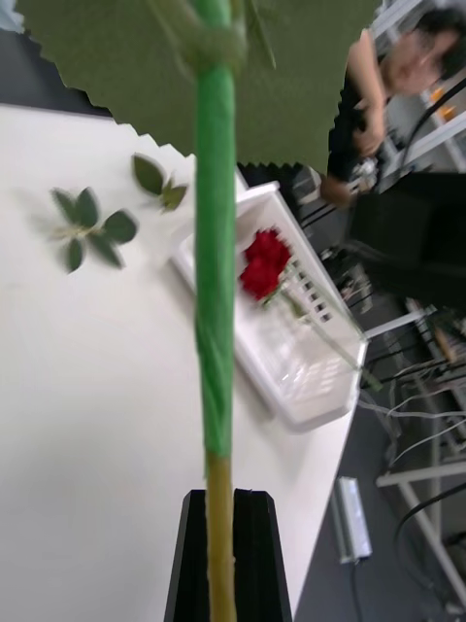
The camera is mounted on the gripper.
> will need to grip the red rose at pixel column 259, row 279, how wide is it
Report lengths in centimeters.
6 cm.
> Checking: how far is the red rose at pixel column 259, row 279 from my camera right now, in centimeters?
66 cm.
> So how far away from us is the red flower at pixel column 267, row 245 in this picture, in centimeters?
69 cm.
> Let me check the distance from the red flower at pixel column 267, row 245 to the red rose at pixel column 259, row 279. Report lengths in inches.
3 in.
